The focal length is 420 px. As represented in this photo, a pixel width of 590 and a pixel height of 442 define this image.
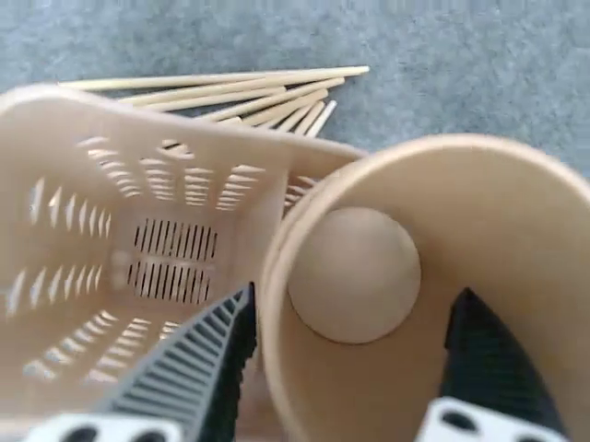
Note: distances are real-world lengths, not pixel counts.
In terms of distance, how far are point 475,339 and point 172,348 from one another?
0.226ft

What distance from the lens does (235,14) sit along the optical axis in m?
0.214

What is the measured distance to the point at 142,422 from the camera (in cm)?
7.2

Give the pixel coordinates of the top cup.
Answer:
[516,212]

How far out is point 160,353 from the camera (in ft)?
0.301

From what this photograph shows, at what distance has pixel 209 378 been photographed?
8.7 centimetres

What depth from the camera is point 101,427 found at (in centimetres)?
7.1

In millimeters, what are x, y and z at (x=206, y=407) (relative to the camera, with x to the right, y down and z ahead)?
(-15, 37, 81)

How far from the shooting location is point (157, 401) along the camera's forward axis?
0.264 ft

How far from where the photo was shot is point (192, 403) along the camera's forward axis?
8.1cm

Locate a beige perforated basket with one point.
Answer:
(112, 166)

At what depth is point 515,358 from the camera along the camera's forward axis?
0.091m

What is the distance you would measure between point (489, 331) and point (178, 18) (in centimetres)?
19.8

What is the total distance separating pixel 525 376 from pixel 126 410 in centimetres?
7.9

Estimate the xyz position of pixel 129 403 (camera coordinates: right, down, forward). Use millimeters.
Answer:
(-29, 35, 79)

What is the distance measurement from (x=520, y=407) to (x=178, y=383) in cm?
6.6
